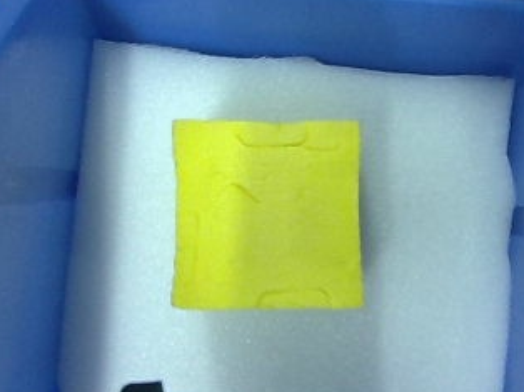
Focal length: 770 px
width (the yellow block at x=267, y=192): 5.7 cm
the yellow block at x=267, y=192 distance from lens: 24.4 cm
